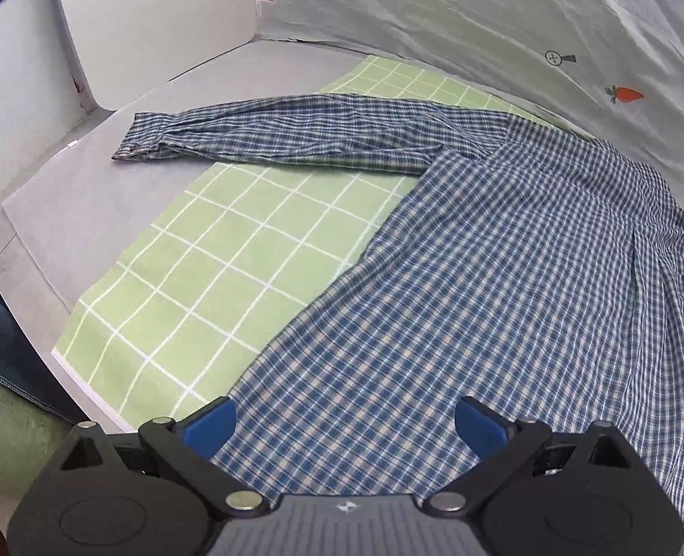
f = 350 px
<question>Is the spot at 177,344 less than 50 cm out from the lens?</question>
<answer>Yes.</answer>
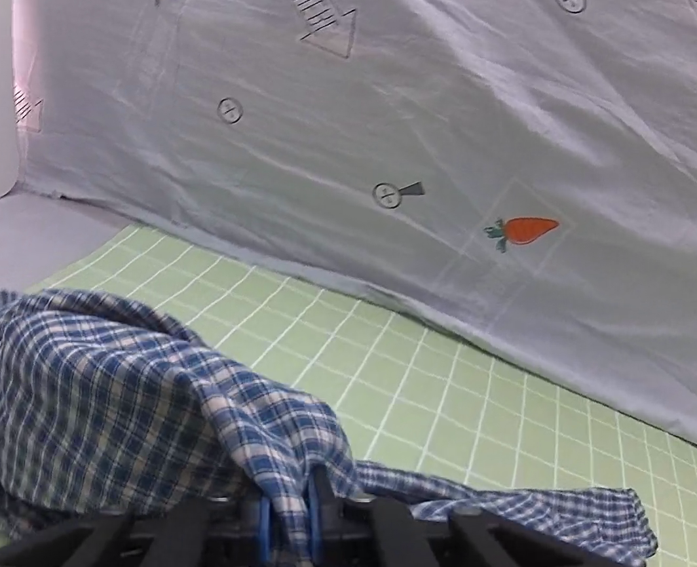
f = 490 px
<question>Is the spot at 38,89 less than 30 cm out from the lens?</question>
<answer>No.</answer>
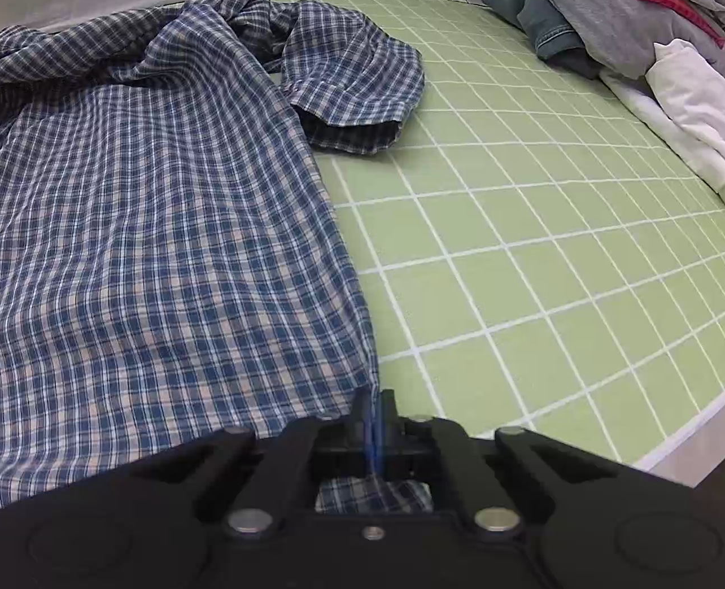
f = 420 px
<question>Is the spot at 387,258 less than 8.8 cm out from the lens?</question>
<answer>No.</answer>
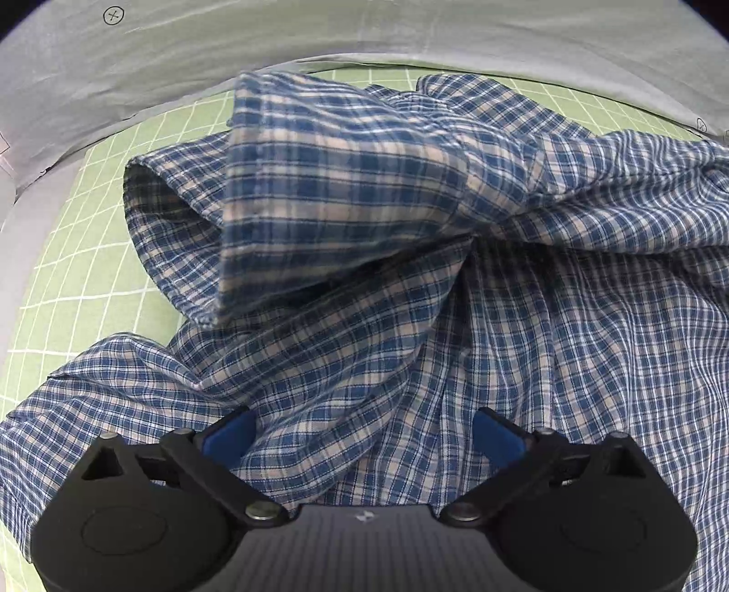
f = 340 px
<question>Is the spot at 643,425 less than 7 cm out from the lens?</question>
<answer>No.</answer>
